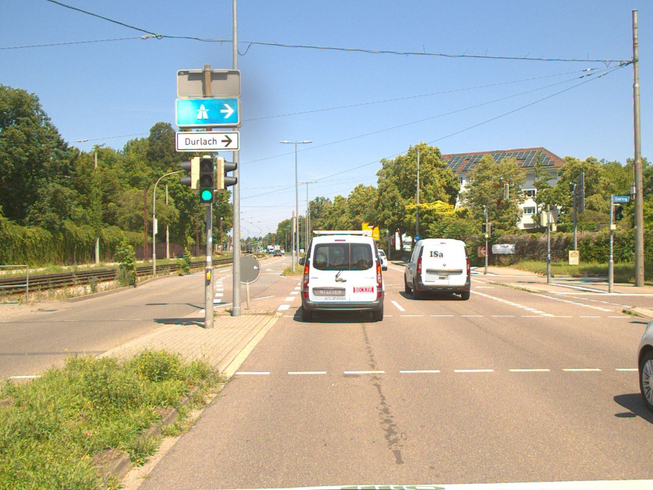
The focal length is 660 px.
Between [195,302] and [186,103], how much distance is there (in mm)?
8131

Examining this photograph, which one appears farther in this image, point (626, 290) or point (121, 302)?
point (626, 290)

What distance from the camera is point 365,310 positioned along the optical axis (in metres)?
13.2

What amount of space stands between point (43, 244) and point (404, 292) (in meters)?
39.2

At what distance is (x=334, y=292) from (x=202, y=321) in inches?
111

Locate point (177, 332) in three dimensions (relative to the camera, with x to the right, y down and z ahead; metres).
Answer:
(-2.67, 1.49, 12.00)

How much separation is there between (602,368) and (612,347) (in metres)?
2.06

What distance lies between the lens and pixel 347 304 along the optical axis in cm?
1310

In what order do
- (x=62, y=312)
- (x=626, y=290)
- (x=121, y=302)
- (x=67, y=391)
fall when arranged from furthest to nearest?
1. (x=626, y=290)
2. (x=121, y=302)
3. (x=62, y=312)
4. (x=67, y=391)

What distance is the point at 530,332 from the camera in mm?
11952

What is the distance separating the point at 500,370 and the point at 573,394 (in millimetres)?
1424

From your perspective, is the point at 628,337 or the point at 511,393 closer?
the point at 511,393

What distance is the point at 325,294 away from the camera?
1321 cm

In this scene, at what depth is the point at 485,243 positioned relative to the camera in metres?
51.0

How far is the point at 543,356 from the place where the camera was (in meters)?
9.09

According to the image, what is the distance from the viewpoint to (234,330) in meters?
12.1

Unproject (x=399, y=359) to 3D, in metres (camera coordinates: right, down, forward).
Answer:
(1.01, 1.51, 9.11)

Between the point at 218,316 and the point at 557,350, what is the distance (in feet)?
25.3

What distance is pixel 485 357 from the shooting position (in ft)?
29.9

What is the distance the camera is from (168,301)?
65.4ft

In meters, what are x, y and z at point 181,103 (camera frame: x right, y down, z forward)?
(-2.74, -2.55, 12.59)

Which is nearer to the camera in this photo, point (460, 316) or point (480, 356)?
point (480, 356)

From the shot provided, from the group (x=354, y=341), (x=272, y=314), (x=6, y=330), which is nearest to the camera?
(x=354, y=341)
